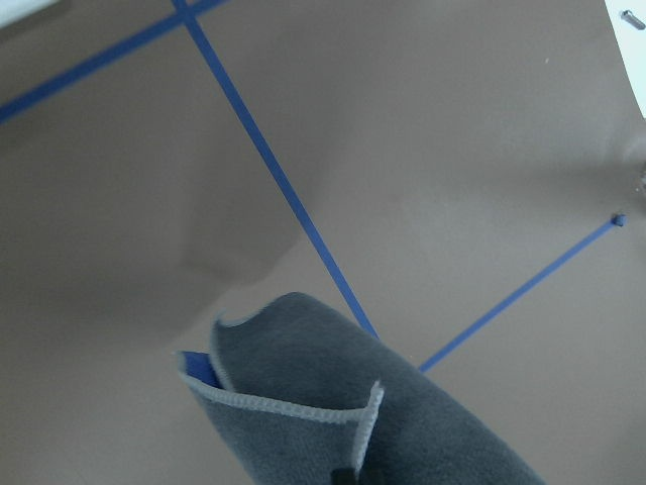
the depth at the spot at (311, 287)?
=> about 45.2 centimetres
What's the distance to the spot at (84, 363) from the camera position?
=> about 39.9 centimetres
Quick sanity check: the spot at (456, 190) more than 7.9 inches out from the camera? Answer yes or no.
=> yes
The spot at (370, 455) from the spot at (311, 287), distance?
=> about 25.9 centimetres
